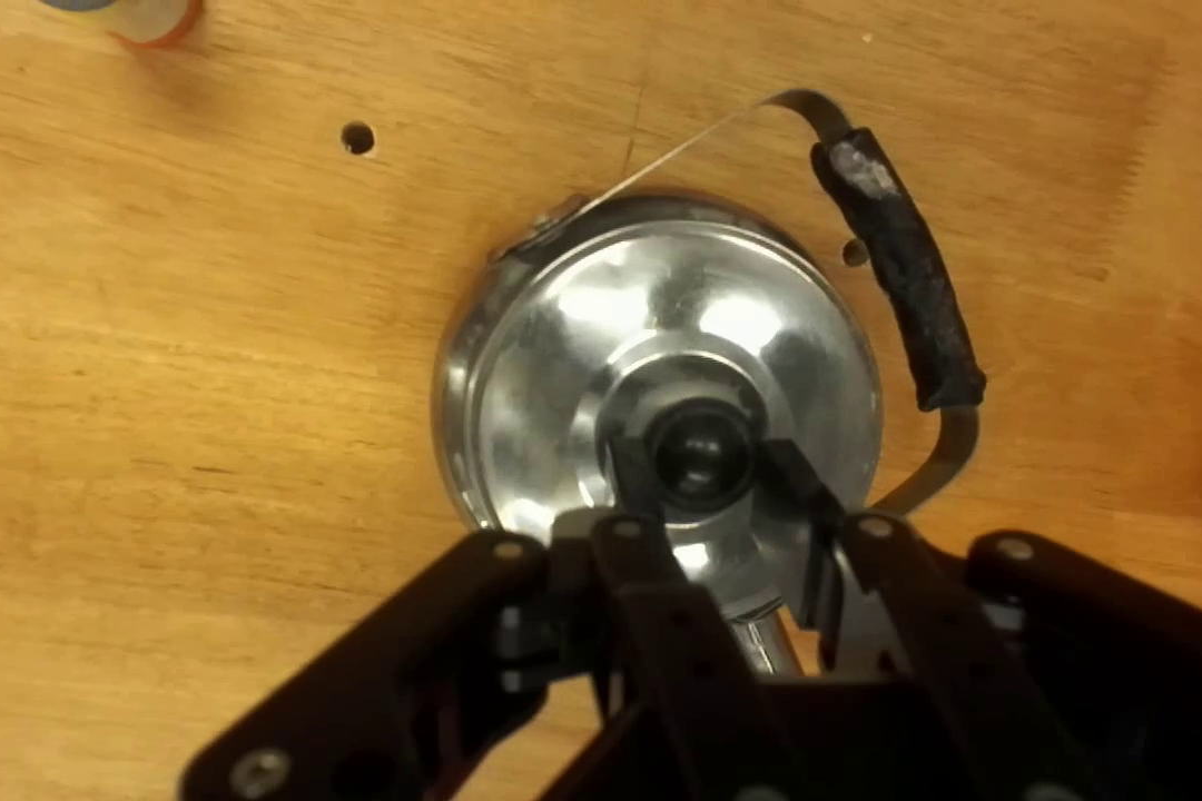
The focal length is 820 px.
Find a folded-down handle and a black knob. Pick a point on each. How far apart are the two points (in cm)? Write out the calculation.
Folded-down handle: at (857, 176), depth ~ 19.3 cm
Black knob: at (699, 432), depth ~ 17.3 cm
Offset in the image plane ~ 7.2 cm
Depth offset = 19.3 - 17.3 = 2.0 cm
Total distance = sqrt(offset in the image plane**2 + depth offset**2) = sqrt(7.2**2 + 2.0**2) = 7.5 cm
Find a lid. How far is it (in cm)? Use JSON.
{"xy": [670, 309], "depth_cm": 18.6}
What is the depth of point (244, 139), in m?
0.233
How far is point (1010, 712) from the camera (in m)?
0.080
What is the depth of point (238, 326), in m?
0.244
